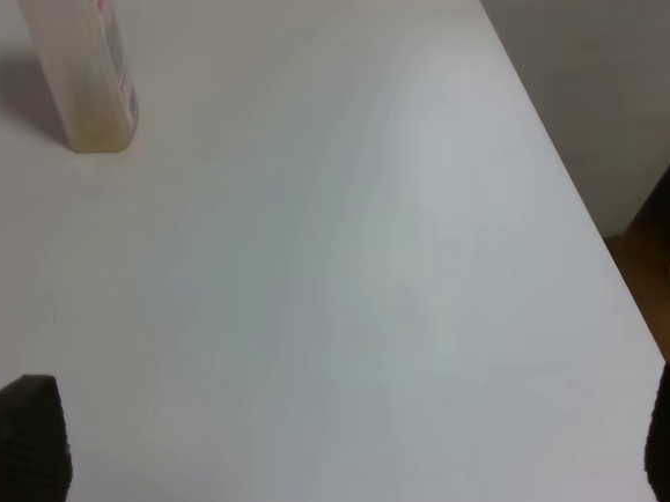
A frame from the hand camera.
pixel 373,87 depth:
54.4 centimetres
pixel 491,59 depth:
57.8 centimetres
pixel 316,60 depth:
56.2 centimetres
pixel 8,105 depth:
50.2 centimetres
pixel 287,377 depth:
37.0 centimetres
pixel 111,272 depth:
41.1 centimetres
